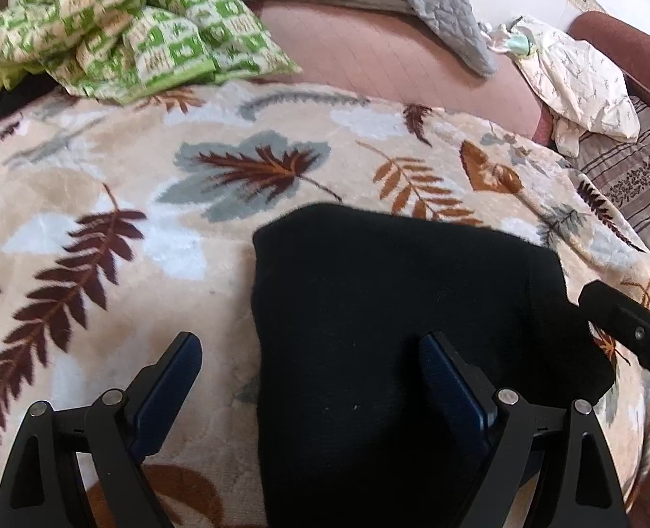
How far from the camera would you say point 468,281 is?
137 mm

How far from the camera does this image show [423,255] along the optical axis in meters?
0.137

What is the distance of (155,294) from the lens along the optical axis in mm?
154

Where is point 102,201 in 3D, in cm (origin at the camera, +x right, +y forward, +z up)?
(-17.2, 18.2, 4.7)

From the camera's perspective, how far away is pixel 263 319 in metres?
0.122

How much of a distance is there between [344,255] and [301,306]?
1.18 inches

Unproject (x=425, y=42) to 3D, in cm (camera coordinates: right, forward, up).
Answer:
(18.9, 41.1, 39.8)

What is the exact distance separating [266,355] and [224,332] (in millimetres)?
50

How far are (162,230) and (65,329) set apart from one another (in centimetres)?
9.5

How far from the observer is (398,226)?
0.144 metres

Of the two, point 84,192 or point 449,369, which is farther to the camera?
point 84,192

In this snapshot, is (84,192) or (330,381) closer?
(330,381)

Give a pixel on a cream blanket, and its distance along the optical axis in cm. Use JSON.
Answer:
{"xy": [81, 244], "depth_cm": 15.4}

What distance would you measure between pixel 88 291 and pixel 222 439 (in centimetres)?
11.8

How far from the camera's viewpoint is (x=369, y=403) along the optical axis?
0.099 m

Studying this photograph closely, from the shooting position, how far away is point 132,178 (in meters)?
0.207

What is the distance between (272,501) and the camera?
0.082 meters

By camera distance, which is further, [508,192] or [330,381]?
[508,192]
